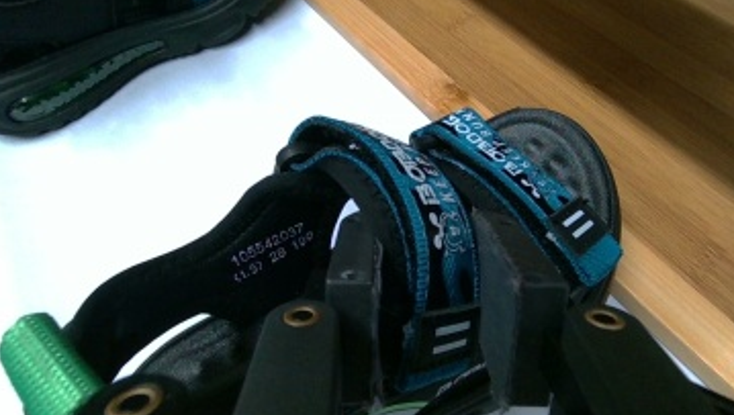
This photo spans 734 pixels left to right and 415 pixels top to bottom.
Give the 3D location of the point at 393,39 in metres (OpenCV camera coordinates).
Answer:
(0.014, -0.089, 0.236)

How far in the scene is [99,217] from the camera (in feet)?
0.67

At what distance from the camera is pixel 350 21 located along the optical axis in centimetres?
24.8

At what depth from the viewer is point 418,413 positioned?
9.8 cm

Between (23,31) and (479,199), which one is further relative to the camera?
(23,31)

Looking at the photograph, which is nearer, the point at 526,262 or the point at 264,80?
the point at 526,262

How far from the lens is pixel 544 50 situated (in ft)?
0.75

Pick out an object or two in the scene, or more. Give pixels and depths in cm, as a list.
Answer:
- strap (430, 221): 9.0 cm

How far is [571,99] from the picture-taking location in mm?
211

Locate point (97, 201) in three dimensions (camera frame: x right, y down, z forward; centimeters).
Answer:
(-12.5, -0.3, 20.9)

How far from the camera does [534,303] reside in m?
0.07

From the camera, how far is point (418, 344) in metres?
0.09

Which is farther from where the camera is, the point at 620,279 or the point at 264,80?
the point at 264,80

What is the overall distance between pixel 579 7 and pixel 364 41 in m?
0.12

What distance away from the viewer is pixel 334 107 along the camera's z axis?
0.739 feet

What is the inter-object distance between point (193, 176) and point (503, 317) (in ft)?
0.57

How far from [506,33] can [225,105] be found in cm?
15.4

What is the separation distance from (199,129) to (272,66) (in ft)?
0.18
